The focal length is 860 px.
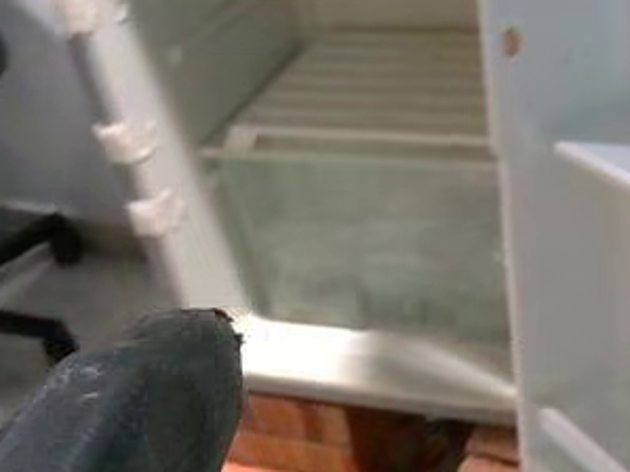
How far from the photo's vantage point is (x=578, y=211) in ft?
1.52

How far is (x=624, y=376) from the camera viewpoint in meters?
0.50

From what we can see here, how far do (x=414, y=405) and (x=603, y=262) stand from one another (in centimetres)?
40.8

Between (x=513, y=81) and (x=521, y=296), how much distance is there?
0.474ft

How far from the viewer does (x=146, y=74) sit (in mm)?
790

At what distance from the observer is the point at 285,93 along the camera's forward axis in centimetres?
88.6

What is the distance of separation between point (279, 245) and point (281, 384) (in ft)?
0.48

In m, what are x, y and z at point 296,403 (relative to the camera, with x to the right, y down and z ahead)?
(-0.020, 0.183, 0.931)

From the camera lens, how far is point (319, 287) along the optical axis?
91.8 centimetres

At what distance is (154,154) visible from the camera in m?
0.81

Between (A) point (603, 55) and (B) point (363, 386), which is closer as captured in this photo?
(A) point (603, 55)

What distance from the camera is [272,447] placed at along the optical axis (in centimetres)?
99.4

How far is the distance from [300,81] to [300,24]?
0.450 feet

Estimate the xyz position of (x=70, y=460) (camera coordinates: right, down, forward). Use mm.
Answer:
(-18, 17, 67)

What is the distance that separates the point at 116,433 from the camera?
0.07 meters

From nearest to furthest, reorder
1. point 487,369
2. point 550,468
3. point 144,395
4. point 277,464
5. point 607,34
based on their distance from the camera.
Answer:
point 144,395 < point 607,34 < point 550,468 < point 487,369 < point 277,464

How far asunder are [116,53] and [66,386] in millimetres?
711

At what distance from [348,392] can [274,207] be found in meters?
0.20

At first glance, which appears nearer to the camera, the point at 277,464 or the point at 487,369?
the point at 487,369

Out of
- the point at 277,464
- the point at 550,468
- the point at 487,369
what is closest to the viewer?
the point at 550,468

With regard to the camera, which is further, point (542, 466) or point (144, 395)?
point (542, 466)

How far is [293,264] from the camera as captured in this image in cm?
91.3

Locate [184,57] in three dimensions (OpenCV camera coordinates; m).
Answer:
(-0.117, -0.162, 0.837)
